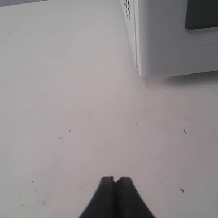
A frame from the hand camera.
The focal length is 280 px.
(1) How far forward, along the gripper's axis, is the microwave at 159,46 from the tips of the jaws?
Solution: approx. 0.241 m
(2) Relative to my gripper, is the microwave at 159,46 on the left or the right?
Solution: right
